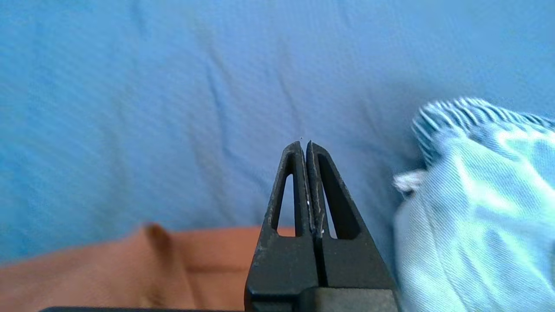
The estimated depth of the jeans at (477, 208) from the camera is 183 mm.
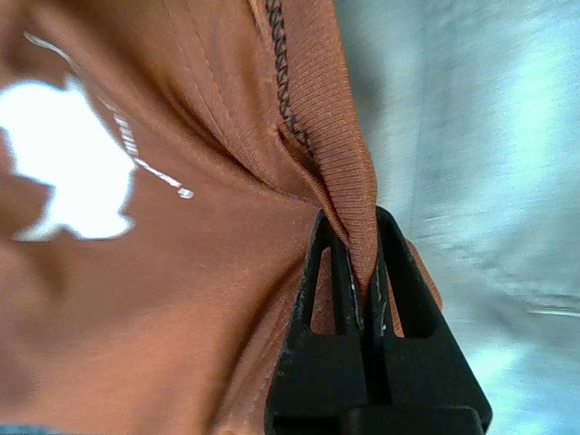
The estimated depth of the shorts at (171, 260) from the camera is 188 mm.
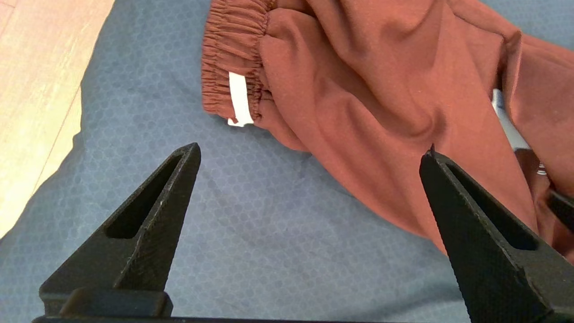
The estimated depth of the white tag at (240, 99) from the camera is 193 mm.
